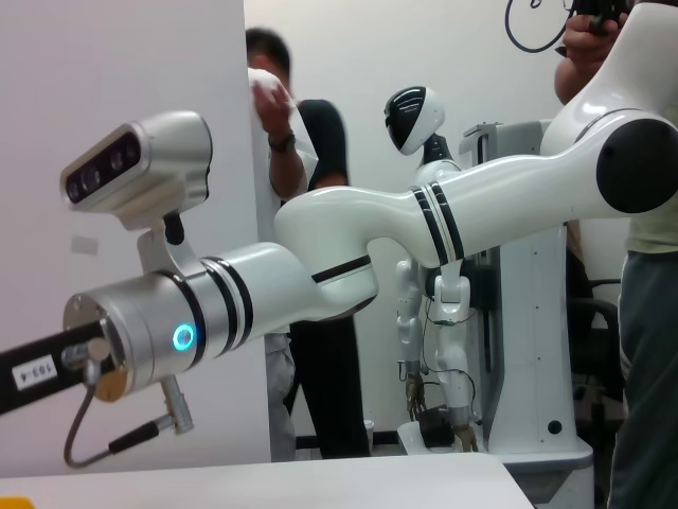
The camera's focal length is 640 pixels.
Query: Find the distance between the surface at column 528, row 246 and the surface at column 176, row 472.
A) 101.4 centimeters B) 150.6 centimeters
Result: B) 150.6 centimeters
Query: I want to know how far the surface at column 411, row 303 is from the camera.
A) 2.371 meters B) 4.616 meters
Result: A) 2.371 meters
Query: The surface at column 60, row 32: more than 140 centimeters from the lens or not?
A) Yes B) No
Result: B) No
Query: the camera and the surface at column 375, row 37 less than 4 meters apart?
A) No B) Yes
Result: B) Yes
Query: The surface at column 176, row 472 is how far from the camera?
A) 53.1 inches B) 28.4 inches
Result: B) 28.4 inches
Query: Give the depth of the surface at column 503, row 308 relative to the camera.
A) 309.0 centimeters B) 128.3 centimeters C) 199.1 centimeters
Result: C) 199.1 centimeters
